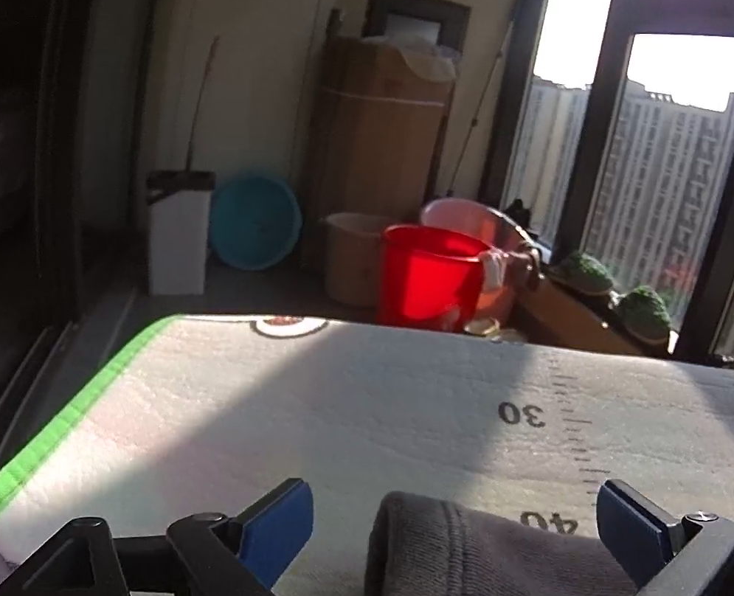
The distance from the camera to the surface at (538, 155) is 2.15 m.
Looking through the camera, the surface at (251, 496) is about 0.25 m away.
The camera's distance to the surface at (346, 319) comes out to 1.77 m.
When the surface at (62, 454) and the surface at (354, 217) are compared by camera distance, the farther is the surface at (354, 217).
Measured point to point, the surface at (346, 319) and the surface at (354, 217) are 0.41 m apart.
